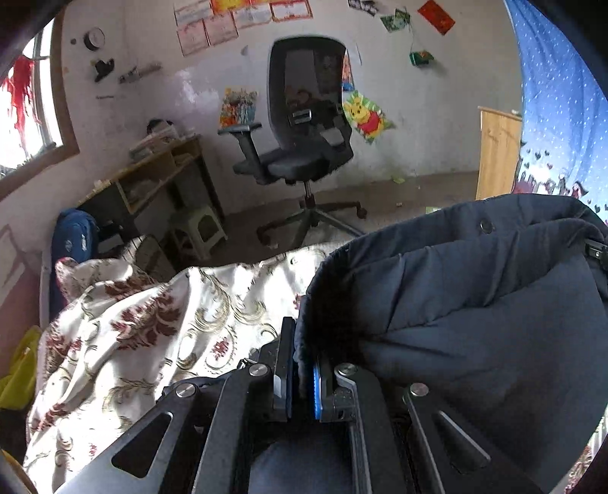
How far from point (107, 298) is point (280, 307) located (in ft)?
1.298

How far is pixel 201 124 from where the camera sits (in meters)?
1.340

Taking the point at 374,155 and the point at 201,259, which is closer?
the point at 201,259

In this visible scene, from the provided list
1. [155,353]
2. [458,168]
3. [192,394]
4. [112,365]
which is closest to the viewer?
[192,394]

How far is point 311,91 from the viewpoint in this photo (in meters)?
0.703

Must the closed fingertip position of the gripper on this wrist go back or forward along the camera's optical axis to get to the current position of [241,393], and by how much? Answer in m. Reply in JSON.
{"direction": "back", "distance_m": 0.066}

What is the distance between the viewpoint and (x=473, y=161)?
5.087 feet

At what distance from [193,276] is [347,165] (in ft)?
5.257

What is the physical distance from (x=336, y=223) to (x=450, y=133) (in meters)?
1.418

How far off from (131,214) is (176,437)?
781 mm

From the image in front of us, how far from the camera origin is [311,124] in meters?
0.783

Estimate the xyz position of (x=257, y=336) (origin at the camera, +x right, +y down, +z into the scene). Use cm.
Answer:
(-6.4, 10.9, 33.5)

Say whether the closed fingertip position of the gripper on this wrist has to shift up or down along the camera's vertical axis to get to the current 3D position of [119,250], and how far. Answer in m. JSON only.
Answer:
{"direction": "up", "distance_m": 0.072}

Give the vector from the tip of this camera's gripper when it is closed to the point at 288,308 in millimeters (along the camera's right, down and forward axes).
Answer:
(-18, 36, 231)

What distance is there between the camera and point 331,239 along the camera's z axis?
1.258m

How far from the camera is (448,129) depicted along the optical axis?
4.662ft

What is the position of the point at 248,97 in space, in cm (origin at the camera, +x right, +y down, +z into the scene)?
(-35.6, -114.2, 129.3)

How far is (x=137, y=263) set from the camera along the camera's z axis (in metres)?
0.496

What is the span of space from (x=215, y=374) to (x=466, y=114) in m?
2.302

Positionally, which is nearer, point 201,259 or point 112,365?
point 112,365

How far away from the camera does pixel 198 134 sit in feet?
4.534

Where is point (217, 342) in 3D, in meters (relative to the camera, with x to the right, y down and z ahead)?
(-0.128, 0.121, 0.332)

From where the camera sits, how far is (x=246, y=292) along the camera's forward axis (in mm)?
389

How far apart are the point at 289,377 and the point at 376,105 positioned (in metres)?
1.877

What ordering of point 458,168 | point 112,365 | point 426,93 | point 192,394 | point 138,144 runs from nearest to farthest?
point 192,394
point 112,365
point 138,144
point 426,93
point 458,168

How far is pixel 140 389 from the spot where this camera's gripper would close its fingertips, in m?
0.303

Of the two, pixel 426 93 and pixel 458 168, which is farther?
pixel 458 168
